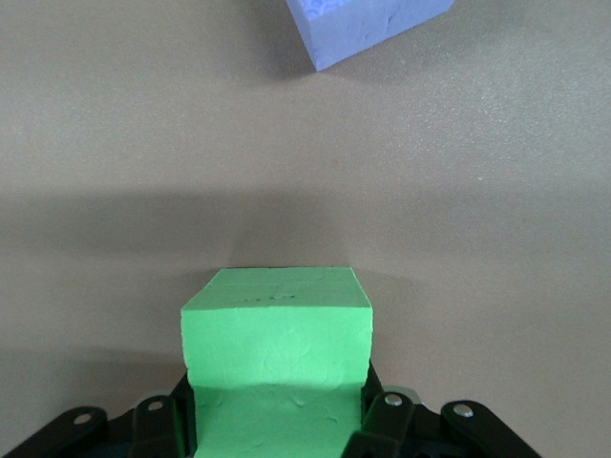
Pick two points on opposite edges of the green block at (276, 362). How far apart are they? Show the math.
Physical span ≈ 5.8 cm
Opposite edges: (185, 362), (368, 362)
Apparent span = 368 - 185 = 183 px
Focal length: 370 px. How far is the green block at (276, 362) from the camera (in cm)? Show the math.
Distance from the camera = focal length × physical span / apparent span = 370 × 5.8 / 183 = 11.7 cm
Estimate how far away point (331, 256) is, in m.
0.17
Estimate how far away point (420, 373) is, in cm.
18.1
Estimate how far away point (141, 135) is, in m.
0.17
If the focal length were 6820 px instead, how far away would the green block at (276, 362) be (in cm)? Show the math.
Distance from the camera = focal length × physical span / apparent span = 6820 × 5.8 / 183 = 216.2 cm
